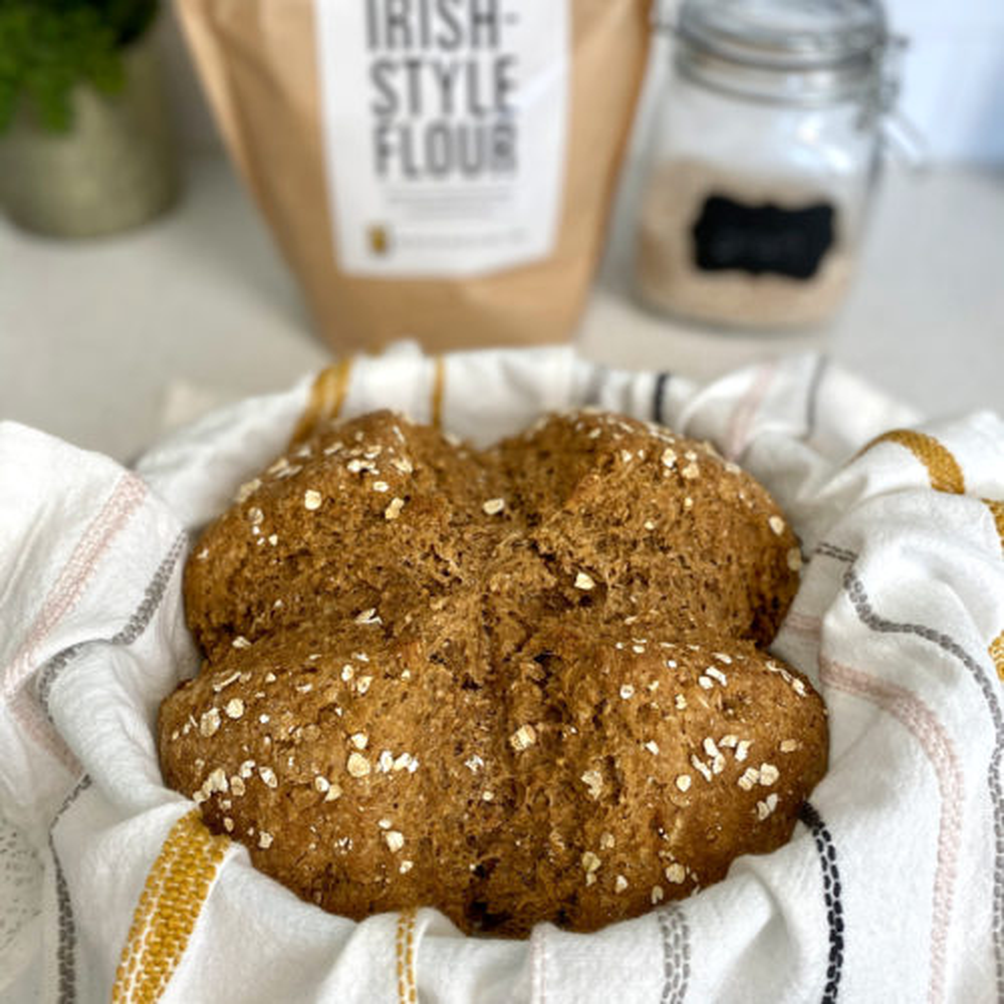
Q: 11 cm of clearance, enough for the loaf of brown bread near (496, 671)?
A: nope
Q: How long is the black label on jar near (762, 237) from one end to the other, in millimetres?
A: 65 mm
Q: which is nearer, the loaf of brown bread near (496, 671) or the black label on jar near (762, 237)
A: the loaf of brown bread
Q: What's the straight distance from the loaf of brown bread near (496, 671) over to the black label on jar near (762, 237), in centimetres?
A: 36.5 cm
